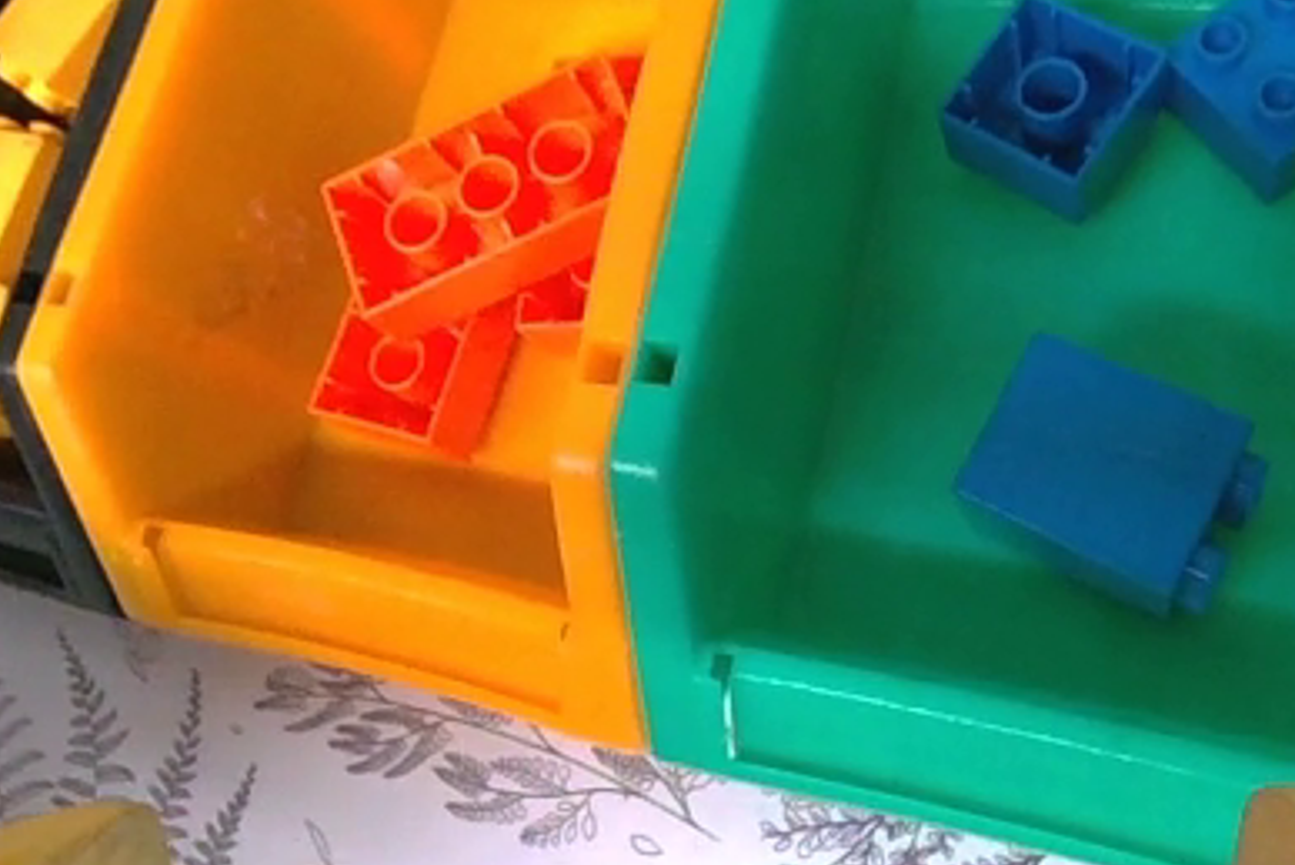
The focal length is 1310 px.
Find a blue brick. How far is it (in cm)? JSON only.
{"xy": [1113, 469], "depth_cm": 21.1}
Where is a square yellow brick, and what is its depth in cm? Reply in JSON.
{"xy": [45, 41], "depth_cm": 33.7}
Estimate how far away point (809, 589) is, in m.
0.252
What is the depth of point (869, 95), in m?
0.260
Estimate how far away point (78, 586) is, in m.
0.273
